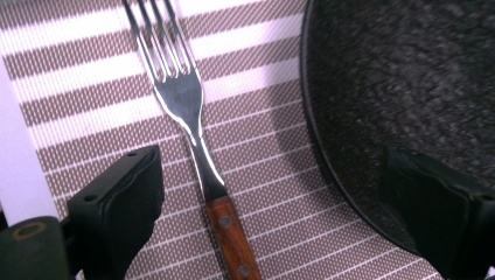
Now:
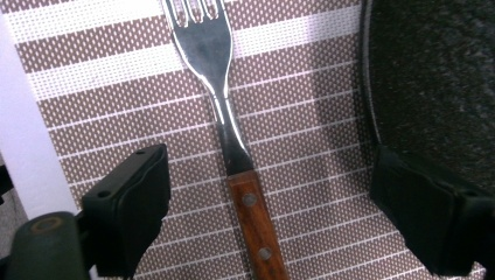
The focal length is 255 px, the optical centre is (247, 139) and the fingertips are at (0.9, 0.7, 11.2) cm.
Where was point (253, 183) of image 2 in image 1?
[227, 206]
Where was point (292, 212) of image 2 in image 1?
[266, 232]
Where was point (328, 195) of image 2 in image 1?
[296, 213]
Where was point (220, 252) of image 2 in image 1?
[203, 275]
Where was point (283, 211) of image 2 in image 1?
[258, 231]
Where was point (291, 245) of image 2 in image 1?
[268, 263]
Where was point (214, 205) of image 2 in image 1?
[196, 231]
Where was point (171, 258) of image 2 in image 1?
out of view
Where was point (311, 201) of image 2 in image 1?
[281, 220]
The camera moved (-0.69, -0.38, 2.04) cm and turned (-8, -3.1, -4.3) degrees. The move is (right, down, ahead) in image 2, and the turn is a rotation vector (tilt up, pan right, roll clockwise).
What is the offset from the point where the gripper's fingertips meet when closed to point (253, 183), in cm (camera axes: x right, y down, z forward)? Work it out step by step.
Match in image 1: (227, 206)
Lens distortion: small
Without the rotation = (227, 206) rotated by (8, 3.1, 4.3) degrees = (238, 168)
Shift in x = 238 − 253 = -15 px
Pixels from centre = 238 − 247 = -9 px
Depth = (focal length × move right − pixels from centre × move ahead) ÷ shift = (255 × (-0.69) − (-9) × 2.04) ÷ (-15) = (-175.95 − (-18.36)) ÷ (-15) = -157.59 ÷ (-15) = 10.5 cm
Right of the camera = (x − centre x) × depth ÷ focal length = (253 − 247) × 10.5 ÷ 255 = 0.2 cm
Down from the camera = (y − centre y) × depth ÷ focal length = (183 − 139) × 10.5 ÷ 255 = 1.8 cm
Offset = (right, down, depth) − fingertips = (0.2, 1.8, 10.5) − (0.9, 0.7, 11.2) = (-0.7, 1.1, -0.7) cm
Would closing now pinch that exact spot? yes
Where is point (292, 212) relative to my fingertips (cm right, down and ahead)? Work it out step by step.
Match in image 1: (266, 232)
Lens distortion: small
Without the rotation = (266, 232) rotated by (8, 3.1, 4.3) degrees = (273, 195)
Shift in x = 273 − 292 = -19 px
Pixels from centre = 273 − 247 = 26 px
Depth = (focal length × move right − pixels from centre × move ahead) ÷ shift = (255 × (-0.69) − 26 × 2.04) ÷ (-19) = (-175.95 − 53.04) ÷ (-19) = -228.99 ÷ (-19) = 12.1 cm
Right of the camera = (x − centre x) × depth ÷ focal length = (292 − 247) × 12.1 ÷ 255 = 2.1 cm
Down from the camera = (y − centre y) × depth ÷ focal length = (212 − 139) × 12.1 ÷ 255 = 3.5 cm
Offset = (right, down, depth) − fingertips = (2.1, 3.5, 12.1) − (0.9, 0.7, 11.2) = (1.2, 2.8, 0.9) cm
Would closing now pinch that exact spot? no
